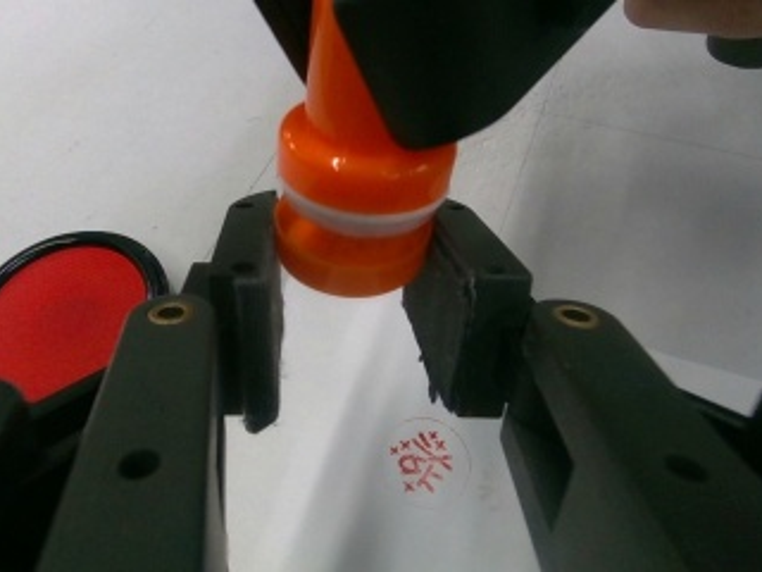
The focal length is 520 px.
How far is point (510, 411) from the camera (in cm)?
8.0
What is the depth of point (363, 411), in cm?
14.7
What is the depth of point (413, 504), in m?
0.133
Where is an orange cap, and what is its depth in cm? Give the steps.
Pixel: (363, 191)
Opposite edges: (282, 134), (447, 178)
Span in the image = sqrt((447 - 282)**2 + (178 - 134)**2) = 171 px
Physical span ~ 2.8 cm
Distance = focal length * physical span / span in the image = 520 * 2.8 / 171 = 8.5 cm
